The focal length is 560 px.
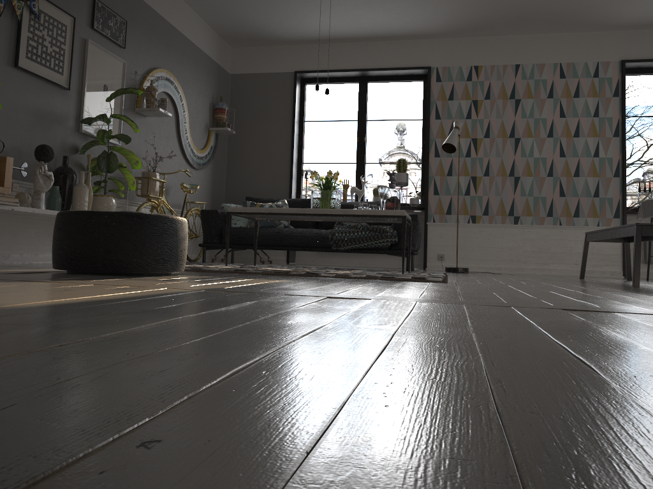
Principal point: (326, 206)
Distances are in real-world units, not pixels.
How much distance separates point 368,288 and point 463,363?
70.3 inches

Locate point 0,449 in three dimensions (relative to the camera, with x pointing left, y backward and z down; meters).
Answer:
(0.24, -0.42, 0.18)

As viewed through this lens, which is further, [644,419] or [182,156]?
[182,156]

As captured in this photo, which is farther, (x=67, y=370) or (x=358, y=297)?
(x=358, y=297)

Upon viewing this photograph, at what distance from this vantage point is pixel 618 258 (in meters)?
6.65

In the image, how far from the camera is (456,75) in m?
7.26

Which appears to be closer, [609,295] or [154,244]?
[609,295]

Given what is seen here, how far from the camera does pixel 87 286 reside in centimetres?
214

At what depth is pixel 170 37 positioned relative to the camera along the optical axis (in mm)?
6218

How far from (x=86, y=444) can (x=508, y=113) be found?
7207mm

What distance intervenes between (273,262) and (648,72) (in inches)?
208

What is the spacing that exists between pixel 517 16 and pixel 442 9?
2.96 ft

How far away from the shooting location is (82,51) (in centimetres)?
474

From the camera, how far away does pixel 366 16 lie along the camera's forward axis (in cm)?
675

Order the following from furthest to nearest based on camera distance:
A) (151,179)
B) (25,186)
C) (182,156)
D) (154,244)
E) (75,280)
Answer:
(182,156) → (151,179) → (25,186) → (154,244) → (75,280)

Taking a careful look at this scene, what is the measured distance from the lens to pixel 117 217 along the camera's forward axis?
9.67 ft

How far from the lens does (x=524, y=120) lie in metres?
7.03

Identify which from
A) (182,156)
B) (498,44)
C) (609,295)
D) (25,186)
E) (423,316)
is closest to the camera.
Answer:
(423,316)

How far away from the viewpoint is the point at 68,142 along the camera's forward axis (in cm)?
458

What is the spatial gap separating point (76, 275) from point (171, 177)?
358cm

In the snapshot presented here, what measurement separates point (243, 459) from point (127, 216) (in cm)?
273

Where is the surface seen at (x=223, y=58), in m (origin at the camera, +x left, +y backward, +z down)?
(1.40, -7.67, -2.00)

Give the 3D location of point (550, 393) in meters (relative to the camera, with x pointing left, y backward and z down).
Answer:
(-0.27, -0.68, 0.23)
